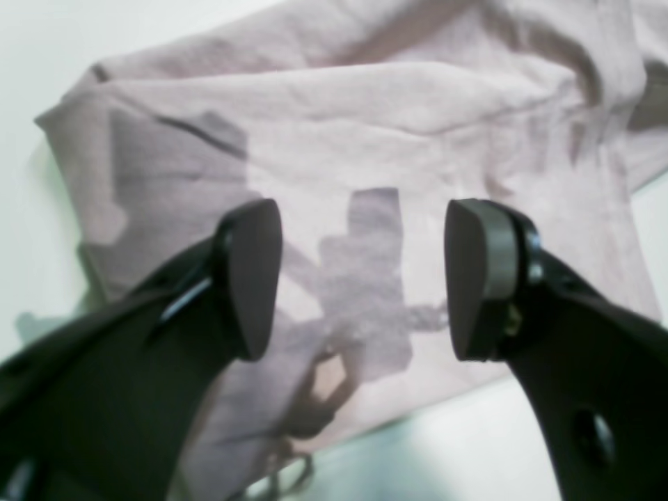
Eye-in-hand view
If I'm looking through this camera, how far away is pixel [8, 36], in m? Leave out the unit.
0.164
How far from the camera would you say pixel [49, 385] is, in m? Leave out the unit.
0.052
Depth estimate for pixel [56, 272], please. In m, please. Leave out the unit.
0.163
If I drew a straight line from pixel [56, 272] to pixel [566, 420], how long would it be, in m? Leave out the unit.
0.183
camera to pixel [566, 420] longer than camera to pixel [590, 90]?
nope
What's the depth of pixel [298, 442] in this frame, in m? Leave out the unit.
0.166
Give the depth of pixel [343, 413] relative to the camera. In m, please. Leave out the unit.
0.169
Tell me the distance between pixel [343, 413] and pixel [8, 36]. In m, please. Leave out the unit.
0.208
